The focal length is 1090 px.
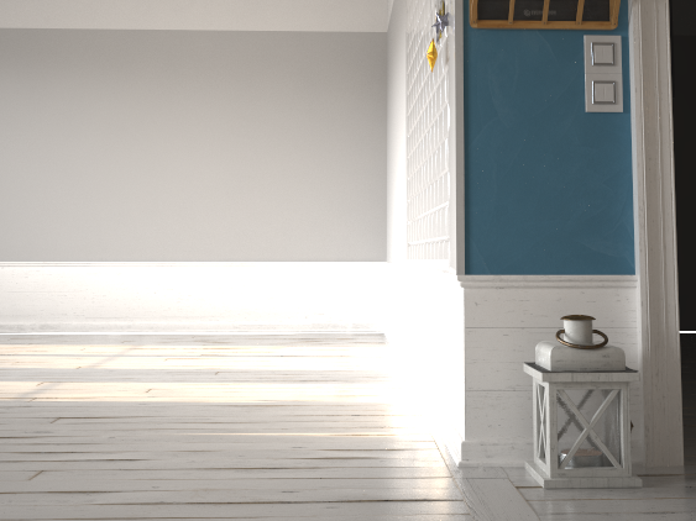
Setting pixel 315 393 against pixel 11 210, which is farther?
pixel 11 210

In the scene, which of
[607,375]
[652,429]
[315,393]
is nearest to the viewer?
[607,375]

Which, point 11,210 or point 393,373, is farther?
point 11,210

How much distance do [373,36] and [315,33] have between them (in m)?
0.52

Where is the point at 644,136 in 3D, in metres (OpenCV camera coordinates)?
(0.96, -0.40, 3.49)

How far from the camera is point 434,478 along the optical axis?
3370 mm

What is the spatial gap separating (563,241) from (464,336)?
1.45ft

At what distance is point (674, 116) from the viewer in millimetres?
9557

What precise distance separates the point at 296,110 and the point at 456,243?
6.19 m

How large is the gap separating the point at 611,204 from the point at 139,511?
5.64ft

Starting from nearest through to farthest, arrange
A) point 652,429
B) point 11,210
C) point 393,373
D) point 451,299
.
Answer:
1. point 652,429
2. point 451,299
3. point 393,373
4. point 11,210

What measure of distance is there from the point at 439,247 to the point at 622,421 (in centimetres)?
113

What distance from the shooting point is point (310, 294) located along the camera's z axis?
9546mm

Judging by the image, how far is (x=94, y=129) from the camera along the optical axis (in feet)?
31.3

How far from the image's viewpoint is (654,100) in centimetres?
351

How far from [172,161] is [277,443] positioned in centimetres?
590

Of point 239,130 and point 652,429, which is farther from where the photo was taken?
point 239,130

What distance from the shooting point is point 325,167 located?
9541 mm

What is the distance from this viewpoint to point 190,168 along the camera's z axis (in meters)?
9.53

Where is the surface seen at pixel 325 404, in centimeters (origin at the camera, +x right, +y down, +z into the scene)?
(-10, 63, 499)

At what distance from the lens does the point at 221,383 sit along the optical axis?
19.0 feet

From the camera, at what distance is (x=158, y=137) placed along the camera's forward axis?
9.53 m

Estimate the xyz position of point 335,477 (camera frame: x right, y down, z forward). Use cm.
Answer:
(-3, 64, 339)
